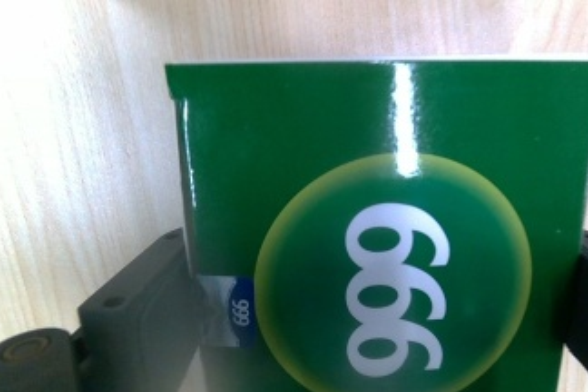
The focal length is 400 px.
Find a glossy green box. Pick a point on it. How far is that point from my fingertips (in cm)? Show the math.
Where the fingertips would meet: at (371, 240), depth ≈ 11.2 cm
Glossy green box: at (385, 176), depth ≈ 7.2 cm
Ahead = object depth − fingertip depth = 7.2 − 11.2 = -4.0 cm
Right of the fingertips ≈ -0.1 cm
Down from the fingertips ≈ -1.4 cm
Distance = √(ahead² + right² + down²) = √((-4.0)² + (-0.1)² + (-1.4)²) = 4.2 cm
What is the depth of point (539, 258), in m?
0.08
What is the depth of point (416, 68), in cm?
6.7
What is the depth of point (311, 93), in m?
0.07
